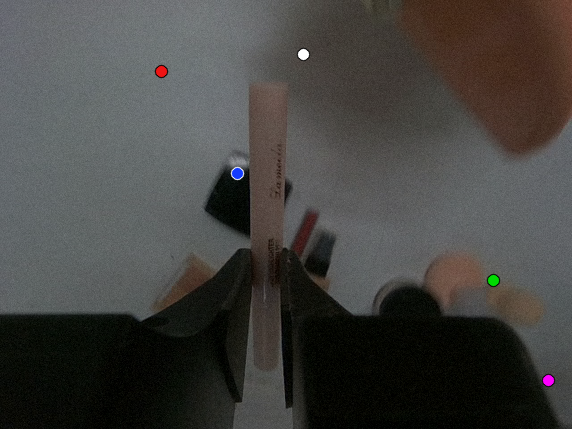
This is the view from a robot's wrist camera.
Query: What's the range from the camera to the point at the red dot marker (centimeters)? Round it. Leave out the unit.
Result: 32
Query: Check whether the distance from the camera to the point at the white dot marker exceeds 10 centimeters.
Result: yes
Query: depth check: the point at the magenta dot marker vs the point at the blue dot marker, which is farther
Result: point at the magenta dot marker
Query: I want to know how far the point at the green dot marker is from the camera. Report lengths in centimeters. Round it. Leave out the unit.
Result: 37
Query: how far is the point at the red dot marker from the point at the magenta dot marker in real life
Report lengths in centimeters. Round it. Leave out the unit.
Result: 52
